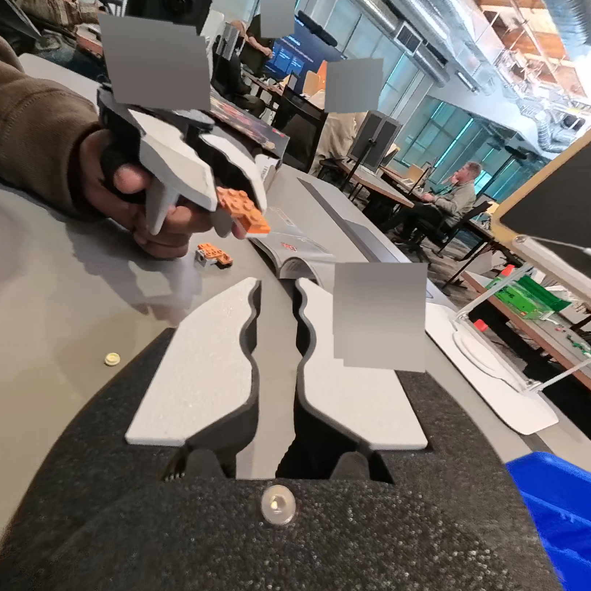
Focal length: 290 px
1. From this vantage point, how far off is the spot at (462, 39)?
around 5.03 metres
2. From this vantage point, how far off is the spot at (23, 350)?
around 0.15 metres
3. From this vantage point, how far off is the spot at (531, 385)?
around 0.43 metres
